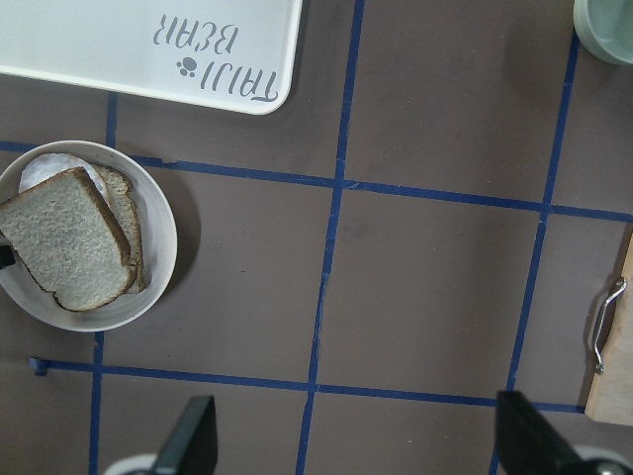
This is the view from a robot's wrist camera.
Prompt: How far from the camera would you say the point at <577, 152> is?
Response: 20.2 in

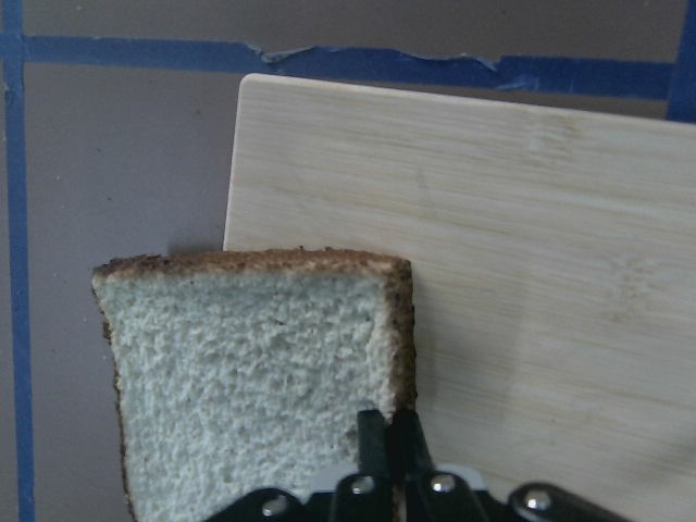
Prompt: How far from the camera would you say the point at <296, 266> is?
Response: 5.8 in

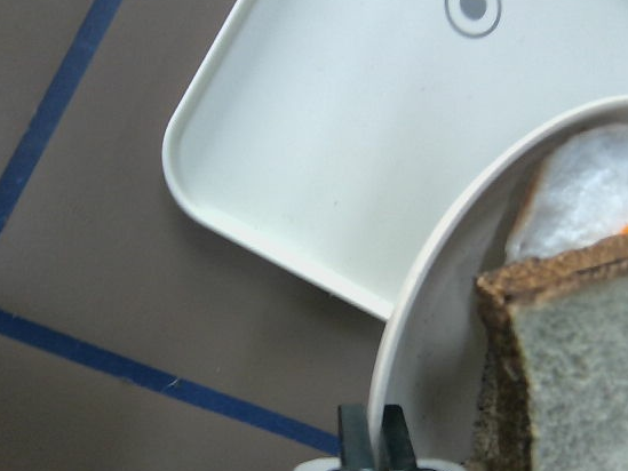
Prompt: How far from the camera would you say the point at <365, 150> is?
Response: 11.1 in

